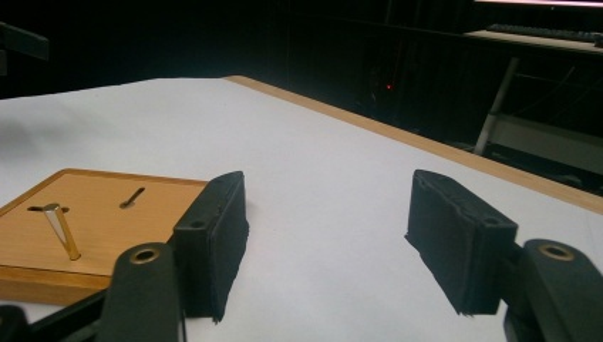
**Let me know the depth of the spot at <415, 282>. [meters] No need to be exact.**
0.22 meters

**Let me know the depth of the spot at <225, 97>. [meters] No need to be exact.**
0.54 meters

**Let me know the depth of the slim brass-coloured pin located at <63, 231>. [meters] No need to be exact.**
0.18 meters

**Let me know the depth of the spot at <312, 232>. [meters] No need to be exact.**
0.26 meters

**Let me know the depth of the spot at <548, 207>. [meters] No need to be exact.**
0.32 meters

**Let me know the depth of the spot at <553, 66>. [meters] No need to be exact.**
1.49 meters

